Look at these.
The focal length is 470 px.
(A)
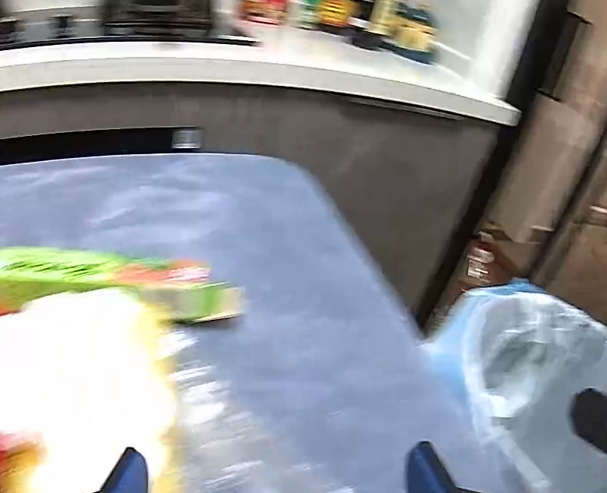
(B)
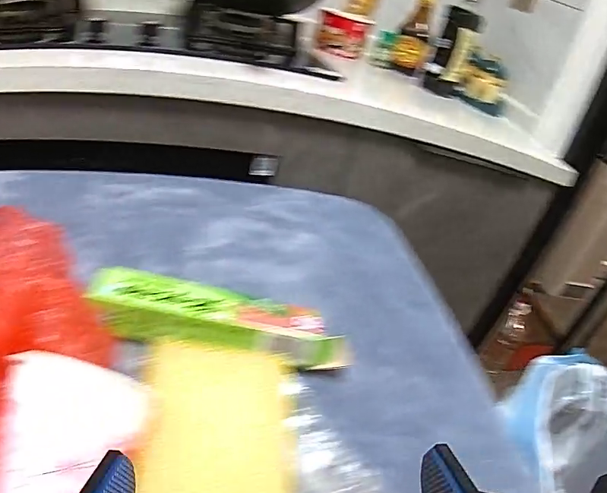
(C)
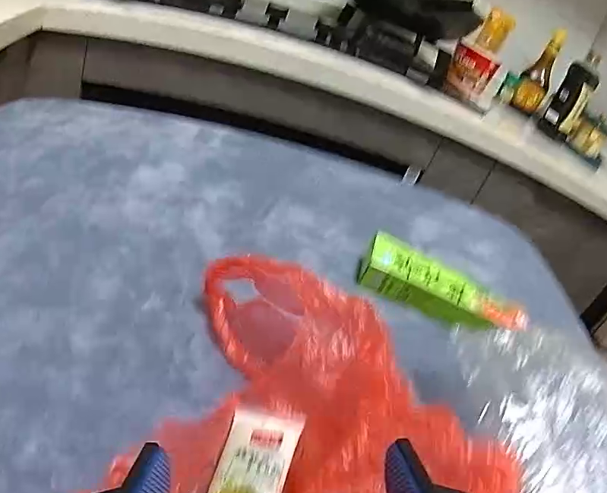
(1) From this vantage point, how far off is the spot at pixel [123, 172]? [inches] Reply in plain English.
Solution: From where the picture was taken, the spot at pixel [123, 172] is about 15.0 in away.
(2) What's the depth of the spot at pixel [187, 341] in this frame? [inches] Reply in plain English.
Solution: The distance from the camera to the spot at pixel [187, 341] is 10.2 in.
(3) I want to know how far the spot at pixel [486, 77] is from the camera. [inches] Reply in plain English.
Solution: The spot at pixel [486, 77] sits 42.3 in from the camera.
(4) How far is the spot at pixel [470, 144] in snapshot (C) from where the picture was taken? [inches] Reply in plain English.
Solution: The camera is separated from the spot at pixel [470, 144] in snapshot (C) by 30.2 in.
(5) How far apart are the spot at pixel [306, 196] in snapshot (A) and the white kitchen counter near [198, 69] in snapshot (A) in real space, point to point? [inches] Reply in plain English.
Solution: A straight line from the spot at pixel [306, 196] in snapshot (A) to the white kitchen counter near [198, 69] in snapshot (A) would be 12.4 in long.
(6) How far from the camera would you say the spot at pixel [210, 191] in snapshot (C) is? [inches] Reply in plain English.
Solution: Measured from the camera, the spot at pixel [210, 191] in snapshot (C) is 15.6 in away.
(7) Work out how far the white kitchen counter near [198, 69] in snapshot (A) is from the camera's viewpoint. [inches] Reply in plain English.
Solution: The white kitchen counter near [198, 69] in snapshot (A) lies at roughly 25.4 in from the camera.
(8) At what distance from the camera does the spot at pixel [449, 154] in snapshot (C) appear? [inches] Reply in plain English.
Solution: Relative to the camera, the spot at pixel [449, 154] in snapshot (C) sits at a depth of 31.0 in.
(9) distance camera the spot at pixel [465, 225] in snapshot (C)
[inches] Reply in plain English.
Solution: Looking through the camera, the spot at pixel [465, 225] in snapshot (C) is about 20.9 in away.
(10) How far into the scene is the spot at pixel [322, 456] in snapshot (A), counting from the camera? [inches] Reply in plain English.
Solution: The camera is separated from the spot at pixel [322, 456] in snapshot (A) by 9.2 in.
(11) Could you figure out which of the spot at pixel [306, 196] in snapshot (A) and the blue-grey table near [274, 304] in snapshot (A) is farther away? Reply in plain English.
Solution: Out of the spot at pixel [306, 196] in snapshot (A) and the blue-grey table near [274, 304] in snapshot (A), the one further from the camera is the spot at pixel [306, 196] in snapshot (A).
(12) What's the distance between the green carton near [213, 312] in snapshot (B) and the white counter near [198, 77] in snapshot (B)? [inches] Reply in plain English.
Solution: The vector from the green carton near [213, 312] in snapshot (B) to the white counter near [198, 77] in snapshot (B) has a length of 17.7 in.
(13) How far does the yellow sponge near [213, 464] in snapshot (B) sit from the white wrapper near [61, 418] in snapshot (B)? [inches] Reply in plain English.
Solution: The white wrapper near [61, 418] in snapshot (B) and the yellow sponge near [213, 464] in snapshot (B) sit about 3.0 in from each other.
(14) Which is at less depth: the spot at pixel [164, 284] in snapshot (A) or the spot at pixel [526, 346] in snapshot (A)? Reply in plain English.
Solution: Between the spot at pixel [164, 284] in snapshot (A) and the spot at pixel [526, 346] in snapshot (A), the lens is nearest to the spot at pixel [164, 284] in snapshot (A).
